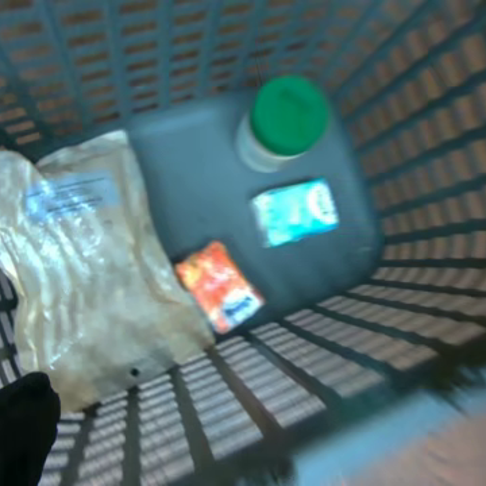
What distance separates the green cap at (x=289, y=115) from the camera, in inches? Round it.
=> 15in
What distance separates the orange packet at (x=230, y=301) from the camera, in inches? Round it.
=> 16in
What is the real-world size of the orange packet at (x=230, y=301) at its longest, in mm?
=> 76mm
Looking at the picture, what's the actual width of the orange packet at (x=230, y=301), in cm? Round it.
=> 5cm
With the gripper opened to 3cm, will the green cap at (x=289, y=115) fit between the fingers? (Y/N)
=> N
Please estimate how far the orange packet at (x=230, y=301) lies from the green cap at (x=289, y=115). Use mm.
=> 175mm
